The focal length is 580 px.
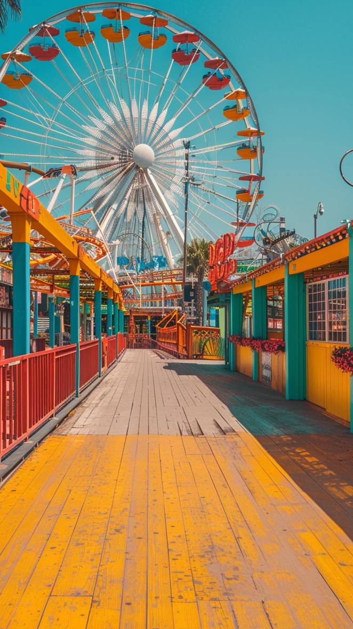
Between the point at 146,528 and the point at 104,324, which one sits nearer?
the point at 146,528

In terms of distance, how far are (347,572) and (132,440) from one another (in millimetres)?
3631

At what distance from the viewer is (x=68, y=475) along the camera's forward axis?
4998mm

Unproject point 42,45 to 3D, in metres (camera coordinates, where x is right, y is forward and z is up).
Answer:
(-6.04, 25.62, 12.20)

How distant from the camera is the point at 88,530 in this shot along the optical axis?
371 cm

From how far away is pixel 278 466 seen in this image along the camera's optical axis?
17.6 feet

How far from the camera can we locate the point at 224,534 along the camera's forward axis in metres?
3.67

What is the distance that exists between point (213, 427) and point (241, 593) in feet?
14.3

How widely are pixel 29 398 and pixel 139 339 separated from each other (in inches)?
1420

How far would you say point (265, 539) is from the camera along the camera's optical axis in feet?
11.8

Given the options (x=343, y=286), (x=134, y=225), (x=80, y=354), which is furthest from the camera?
(x=134, y=225)

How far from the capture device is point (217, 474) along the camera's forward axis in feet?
16.7

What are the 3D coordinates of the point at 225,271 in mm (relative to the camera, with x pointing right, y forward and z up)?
(1364, 16152, 1198)

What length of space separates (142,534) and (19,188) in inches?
166

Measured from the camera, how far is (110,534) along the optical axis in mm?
3646

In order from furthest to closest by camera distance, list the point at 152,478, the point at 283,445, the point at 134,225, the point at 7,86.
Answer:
the point at 134,225 → the point at 7,86 → the point at 283,445 → the point at 152,478

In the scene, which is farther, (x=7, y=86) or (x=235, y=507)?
(x=7, y=86)

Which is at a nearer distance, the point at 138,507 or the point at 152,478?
the point at 138,507

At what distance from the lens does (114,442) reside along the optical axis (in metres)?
6.41

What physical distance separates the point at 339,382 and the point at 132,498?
4396 millimetres

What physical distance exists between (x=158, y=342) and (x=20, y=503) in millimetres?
30053

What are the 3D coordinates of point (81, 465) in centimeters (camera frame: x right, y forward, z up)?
(-88, 537, -139)

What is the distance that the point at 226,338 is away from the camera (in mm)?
18536
